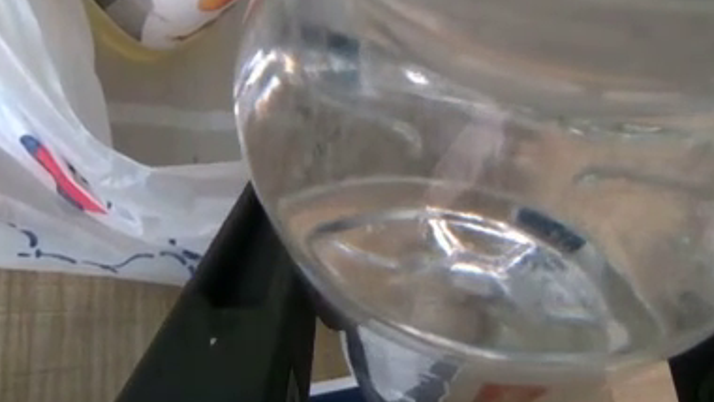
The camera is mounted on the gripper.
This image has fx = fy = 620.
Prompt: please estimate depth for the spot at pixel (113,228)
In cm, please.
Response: 18.9

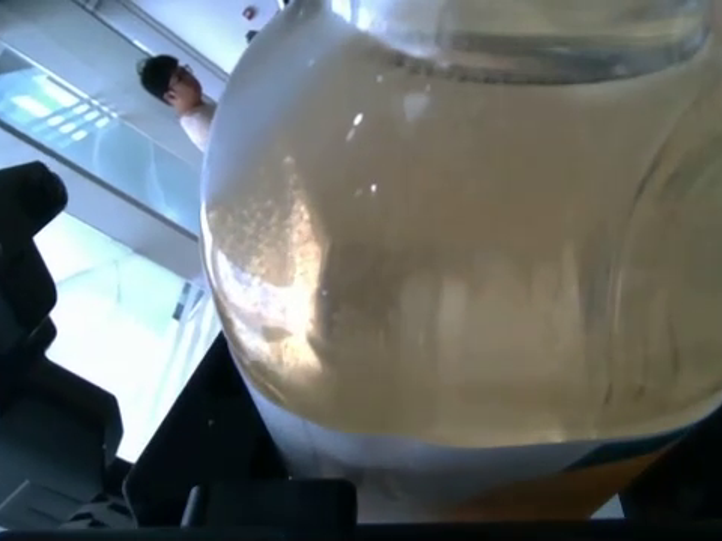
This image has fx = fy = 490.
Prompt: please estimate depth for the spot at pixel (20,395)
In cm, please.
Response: 26.7

